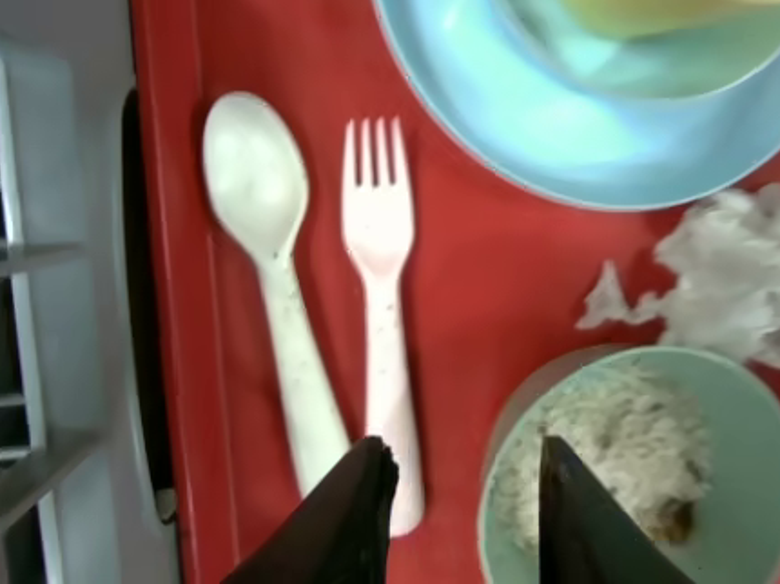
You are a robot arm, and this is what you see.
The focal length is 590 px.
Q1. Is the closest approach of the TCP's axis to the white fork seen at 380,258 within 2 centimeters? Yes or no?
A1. No.

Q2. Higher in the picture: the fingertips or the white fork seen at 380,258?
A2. The white fork seen at 380,258.

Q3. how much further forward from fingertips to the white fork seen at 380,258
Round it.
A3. 12 centimeters.

